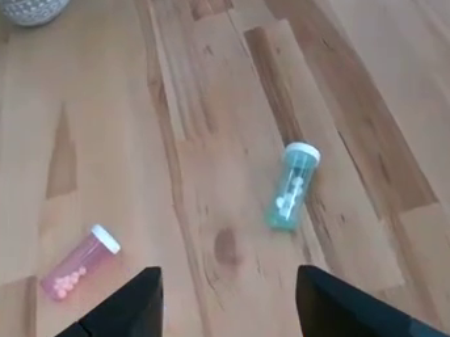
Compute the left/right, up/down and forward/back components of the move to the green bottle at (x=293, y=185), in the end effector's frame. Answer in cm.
6.2 cm right / 3.8 cm down / 20.6 cm forward
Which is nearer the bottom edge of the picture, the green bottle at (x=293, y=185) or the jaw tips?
the jaw tips
